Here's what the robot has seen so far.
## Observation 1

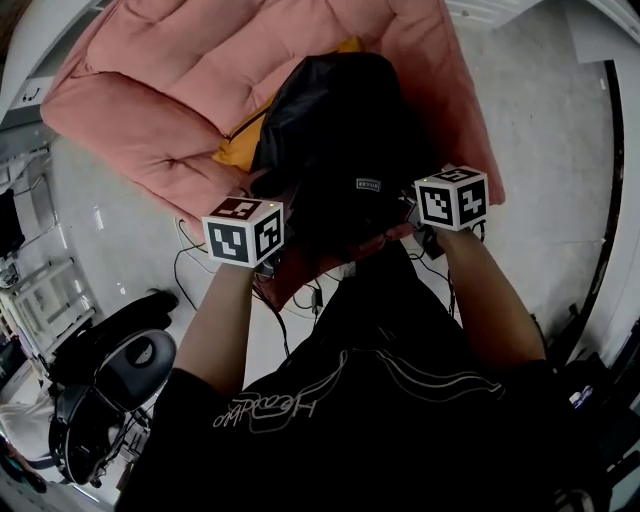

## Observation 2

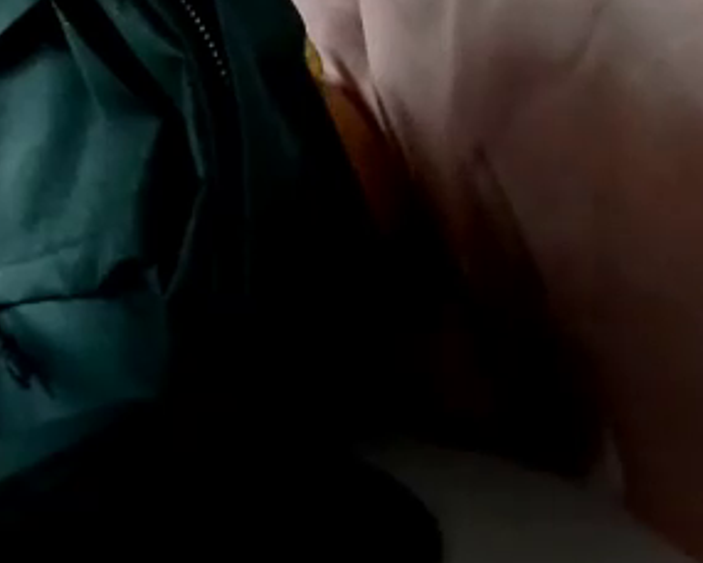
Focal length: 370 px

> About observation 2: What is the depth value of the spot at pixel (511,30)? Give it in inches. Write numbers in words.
four inches
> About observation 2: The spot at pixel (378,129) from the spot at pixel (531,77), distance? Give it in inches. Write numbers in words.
six inches
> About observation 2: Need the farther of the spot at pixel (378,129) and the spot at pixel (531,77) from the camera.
the spot at pixel (378,129)
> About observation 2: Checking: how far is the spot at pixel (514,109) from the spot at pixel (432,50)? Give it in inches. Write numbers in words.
two inches
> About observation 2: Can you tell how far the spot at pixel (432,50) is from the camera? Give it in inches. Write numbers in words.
six inches
